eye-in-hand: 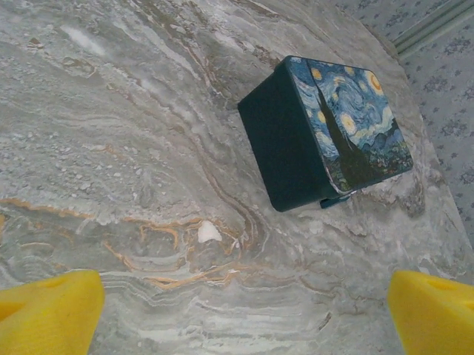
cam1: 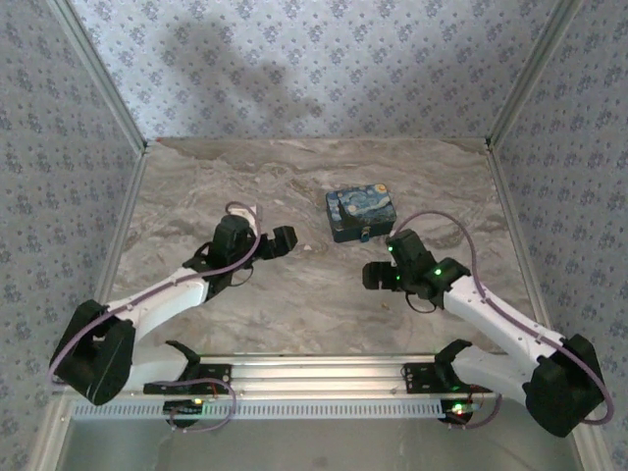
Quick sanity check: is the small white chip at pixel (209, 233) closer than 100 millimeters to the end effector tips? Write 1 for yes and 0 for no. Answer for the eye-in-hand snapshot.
0
